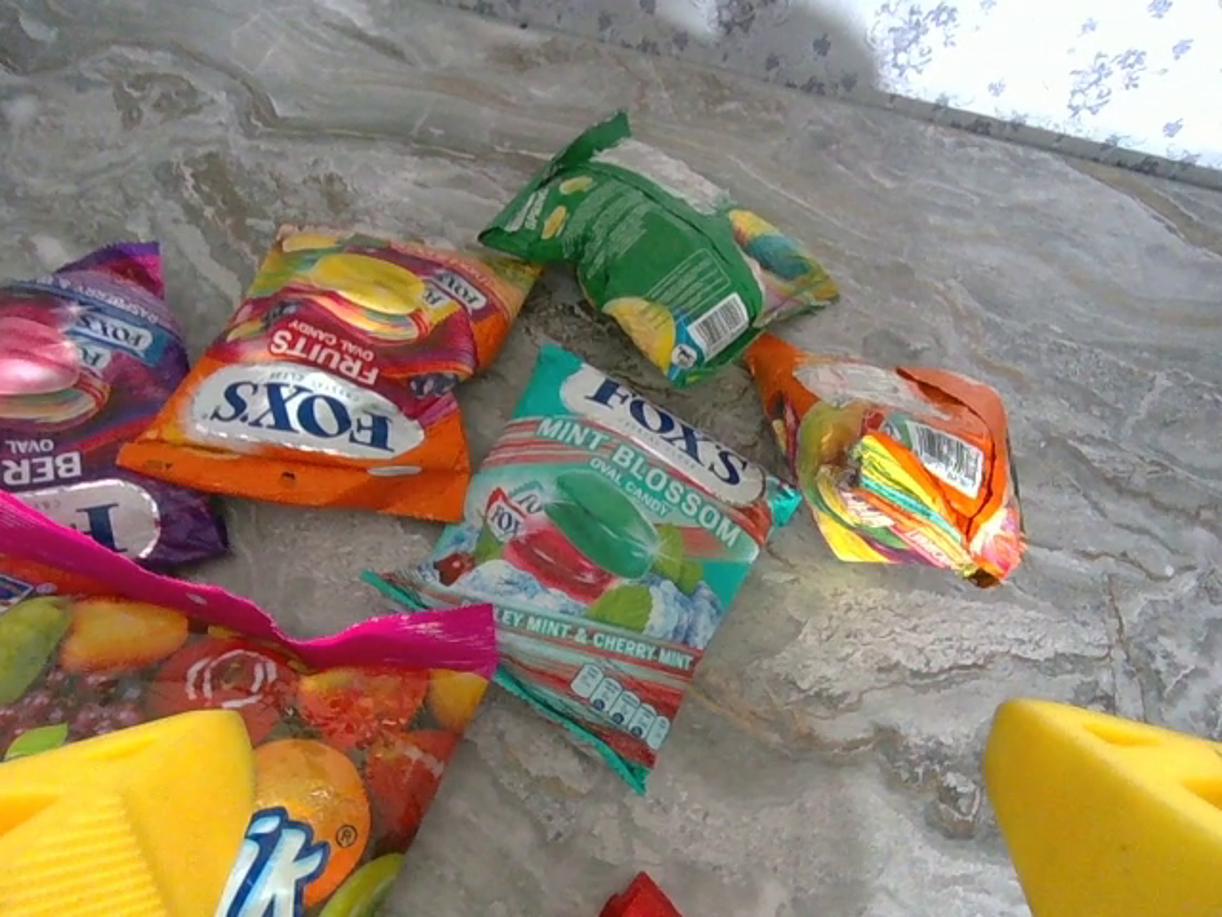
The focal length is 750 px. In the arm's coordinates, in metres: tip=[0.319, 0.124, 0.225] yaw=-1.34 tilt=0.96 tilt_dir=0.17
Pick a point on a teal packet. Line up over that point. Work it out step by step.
Teal packet: at (611, 535)
Going straight down, the gripper lands at: (573, 835)
Error right in the picture ~ 0.011 m
Error up in the picture ~ 0.100 m
Picture right, in the arm's axes = (cos(yaw), sin(yaw)) = (cos(-1.34), sin(-1.34)) = (0.229, -0.973)
Picture up, in the arm's axes = (-sin(yaw), cos(yaw)) = (0.973, 0.229)
Move = error right * picture right + error up * picture up = 0.011 * (0.229, -0.973) + 0.100 * (0.973, 0.229) = (0.100, 0.012) m
Goal = tip + move = (0.319, 0.124) + (0.100, 0.012) = (0.419, 0.136) m
Length of the move = sqrt(0.100**2 + 0.012**2) = 0.101 m
Lined up to begin with (within 0.02 m)? 0.101 >= 0.02, so no
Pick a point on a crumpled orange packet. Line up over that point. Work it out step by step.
Crumpled orange packet: at (898, 467)
Going straight down, the gripper lands at: (573, 835)
Error right in the picture ~ 0.101 m
Error up in the picture ~ 0.102 m
Picture right, in the arm's axes = (cos(yaw), sin(yaw)) = (cos(-1.34), sin(-1.34)) = (0.229, -0.973)
Picture up, in the arm's axes = (-sin(yaw), cos(yaw)) = (0.973, 0.229)
Move = error right * picture right + error up * picture up = 0.101 * (0.229, -0.973) + 0.102 * (0.973, 0.229) = (0.122, -0.075) m
Goal = tip + move = (0.319, 0.124) + (0.122, -0.075) = (0.441, 0.049) m
Length of the move = sqrt(0.122**2 + (-0.075)**2) = 0.143 m
Lined up to begin with (within 0.02 m)? 0.143 >= 0.02, so no
